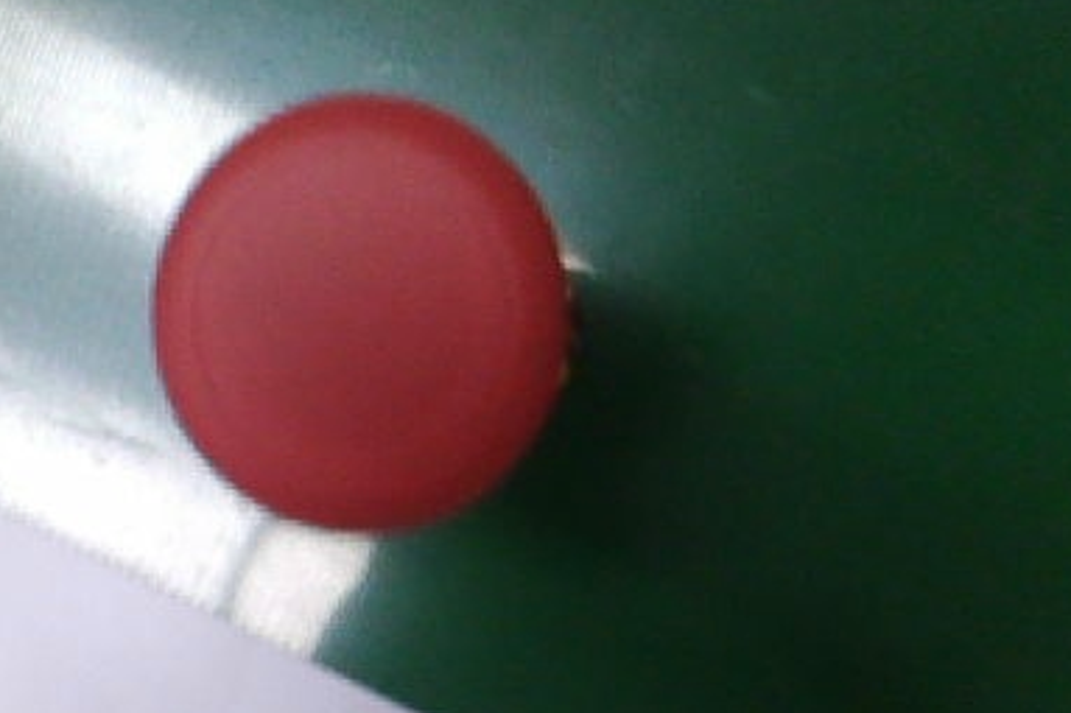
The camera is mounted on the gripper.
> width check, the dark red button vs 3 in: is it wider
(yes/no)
No.
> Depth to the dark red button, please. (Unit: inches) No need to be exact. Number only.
4
